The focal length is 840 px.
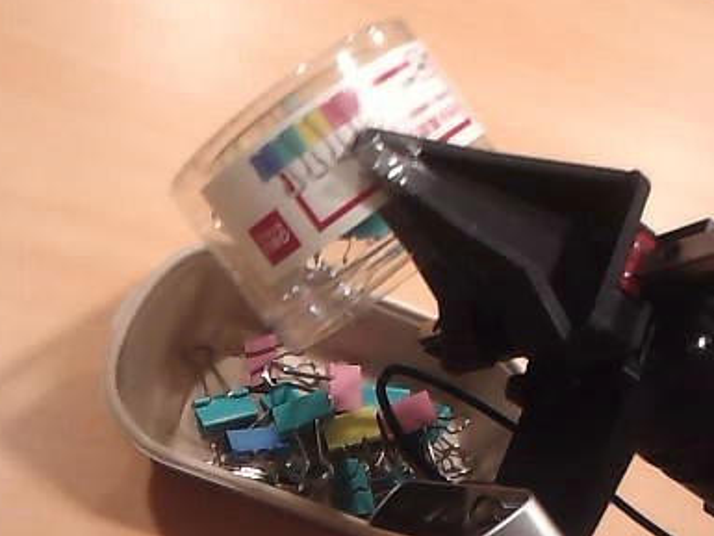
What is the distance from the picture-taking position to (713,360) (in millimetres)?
242

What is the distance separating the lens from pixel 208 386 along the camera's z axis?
395 millimetres

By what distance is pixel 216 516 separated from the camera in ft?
1.190

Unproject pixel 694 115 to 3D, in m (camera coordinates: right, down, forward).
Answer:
(0.255, -0.115, 0.630)

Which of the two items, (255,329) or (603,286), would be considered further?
(255,329)

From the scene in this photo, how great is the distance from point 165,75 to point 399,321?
0.225 meters

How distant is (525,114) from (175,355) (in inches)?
12.26

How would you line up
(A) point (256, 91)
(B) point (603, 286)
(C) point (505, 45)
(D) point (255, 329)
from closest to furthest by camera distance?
(B) point (603, 286)
(D) point (255, 329)
(A) point (256, 91)
(C) point (505, 45)

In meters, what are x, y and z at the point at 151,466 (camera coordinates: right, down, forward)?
(-0.089, 0.086, 0.368)

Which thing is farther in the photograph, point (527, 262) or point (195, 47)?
point (195, 47)

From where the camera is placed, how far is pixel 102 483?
0.360 meters

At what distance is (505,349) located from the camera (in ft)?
0.847

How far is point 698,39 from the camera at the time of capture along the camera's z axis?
693 mm

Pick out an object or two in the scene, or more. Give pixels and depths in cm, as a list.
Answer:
- rectangular paper box (156,342): 37.5 cm

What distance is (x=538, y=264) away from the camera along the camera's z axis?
0.238 m

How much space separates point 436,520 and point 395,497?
3.2 cm

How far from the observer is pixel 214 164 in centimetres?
25.5

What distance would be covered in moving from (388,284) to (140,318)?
5.39 inches
